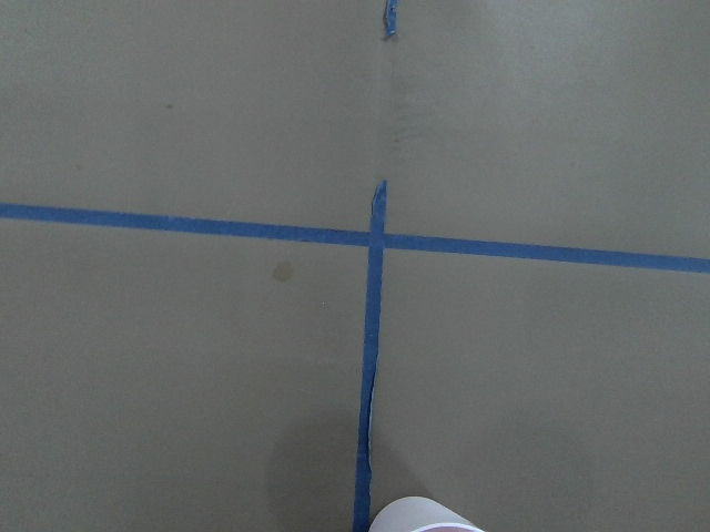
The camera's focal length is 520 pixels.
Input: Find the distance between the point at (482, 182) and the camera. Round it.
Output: roughly 35 cm
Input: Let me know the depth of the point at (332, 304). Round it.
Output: roughly 33 cm
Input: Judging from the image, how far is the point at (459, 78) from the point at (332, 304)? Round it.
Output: roughly 18 cm
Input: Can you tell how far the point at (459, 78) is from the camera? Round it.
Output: roughly 36 cm
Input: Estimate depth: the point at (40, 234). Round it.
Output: roughly 32 cm
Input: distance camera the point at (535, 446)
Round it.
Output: roughly 33 cm
